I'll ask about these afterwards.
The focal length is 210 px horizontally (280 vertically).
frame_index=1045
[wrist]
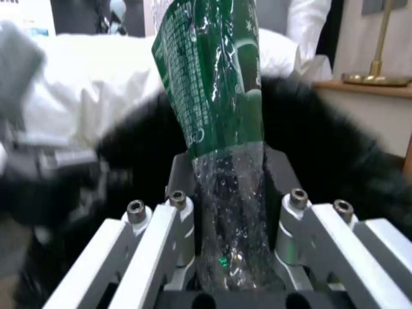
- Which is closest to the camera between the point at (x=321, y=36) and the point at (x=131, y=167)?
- The point at (x=131, y=167) is closer to the camera.
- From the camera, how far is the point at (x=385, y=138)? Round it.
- 29 inches or so.
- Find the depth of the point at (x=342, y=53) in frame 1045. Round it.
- Approximately 45 inches.
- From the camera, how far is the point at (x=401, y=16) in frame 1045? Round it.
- Around 37 inches.
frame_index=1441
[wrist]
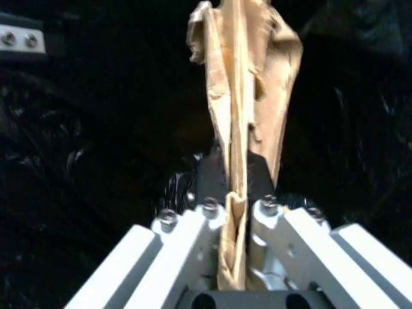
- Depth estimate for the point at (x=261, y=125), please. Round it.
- Its depth is about 5 inches.
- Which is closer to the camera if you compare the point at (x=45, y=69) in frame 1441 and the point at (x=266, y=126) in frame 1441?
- It's the point at (x=266, y=126) in frame 1441.
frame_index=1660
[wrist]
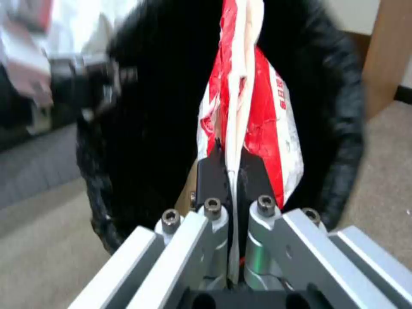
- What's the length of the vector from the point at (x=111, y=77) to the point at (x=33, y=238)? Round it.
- Somewhere around 25 inches.
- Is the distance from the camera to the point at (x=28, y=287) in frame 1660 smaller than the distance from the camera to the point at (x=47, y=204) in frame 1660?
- Yep.
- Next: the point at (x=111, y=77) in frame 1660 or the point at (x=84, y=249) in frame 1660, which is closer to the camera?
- The point at (x=111, y=77) in frame 1660 is nearer.
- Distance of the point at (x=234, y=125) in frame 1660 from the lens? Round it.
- About 5 inches.
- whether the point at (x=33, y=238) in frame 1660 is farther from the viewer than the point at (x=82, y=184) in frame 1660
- Nope.
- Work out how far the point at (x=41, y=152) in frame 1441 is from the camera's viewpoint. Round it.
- 8 inches.
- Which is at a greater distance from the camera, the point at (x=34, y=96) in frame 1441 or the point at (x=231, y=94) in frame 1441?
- The point at (x=34, y=96) in frame 1441 is the farther one.
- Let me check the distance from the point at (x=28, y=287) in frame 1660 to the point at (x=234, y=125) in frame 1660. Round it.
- roughly 26 inches
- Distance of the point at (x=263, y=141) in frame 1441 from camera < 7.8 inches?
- Yep.
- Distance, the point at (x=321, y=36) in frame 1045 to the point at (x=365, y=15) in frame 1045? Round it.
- I get 8 inches.
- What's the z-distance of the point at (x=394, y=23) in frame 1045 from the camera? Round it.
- Its depth is about 38 inches.
